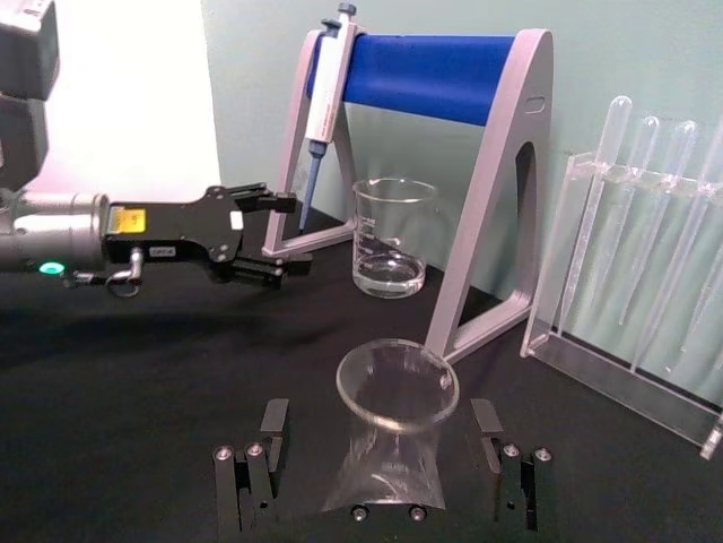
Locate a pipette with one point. (327,67)
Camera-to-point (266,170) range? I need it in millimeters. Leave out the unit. 895
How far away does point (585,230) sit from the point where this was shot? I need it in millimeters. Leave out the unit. 370
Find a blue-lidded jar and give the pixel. blue-lidded jar not visible
